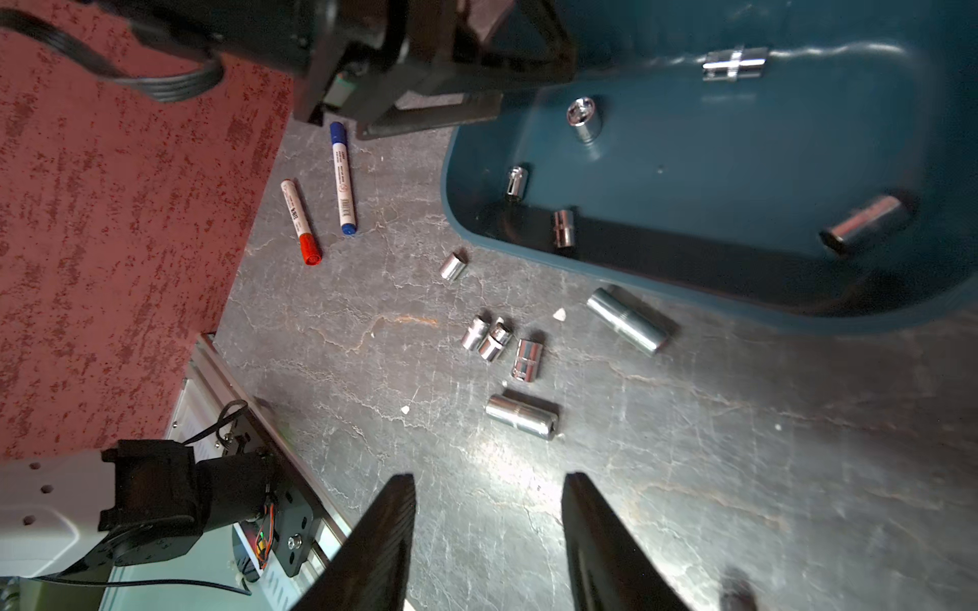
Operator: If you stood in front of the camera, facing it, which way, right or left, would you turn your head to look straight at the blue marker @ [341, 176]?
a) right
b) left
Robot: a
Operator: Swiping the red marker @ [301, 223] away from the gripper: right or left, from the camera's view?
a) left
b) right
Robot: a
